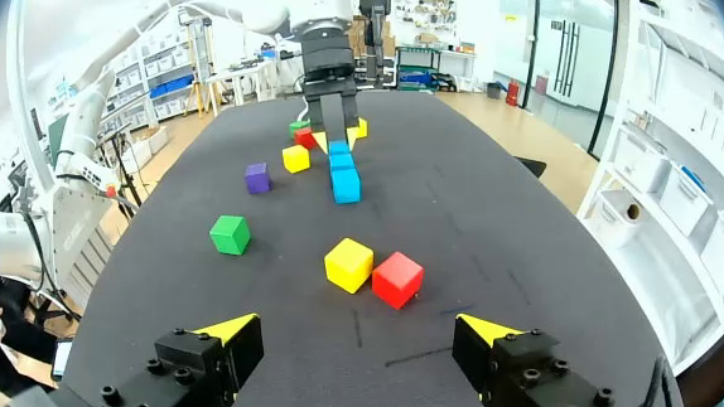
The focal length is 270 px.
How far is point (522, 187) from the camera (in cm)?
36.8
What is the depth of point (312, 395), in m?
0.159
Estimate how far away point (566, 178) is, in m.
2.030
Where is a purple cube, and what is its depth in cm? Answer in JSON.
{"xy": [256, 177], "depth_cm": 33.0}
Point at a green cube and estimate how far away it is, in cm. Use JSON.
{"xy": [231, 231], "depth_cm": 24.3}
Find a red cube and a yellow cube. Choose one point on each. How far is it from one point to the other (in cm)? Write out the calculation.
Red cube: at (397, 277), depth ~ 20.3 cm
Yellow cube: at (350, 262), depth ~ 21.6 cm
Difference across the image ~ 3.9 cm
Depth difference = 21.6 - 20.3 = 1.3 cm
Straight-line distance = sqrt(difference across the image**2 + depth difference**2) = sqrt(3.9**2 + 1.3**2) = 4.1 cm
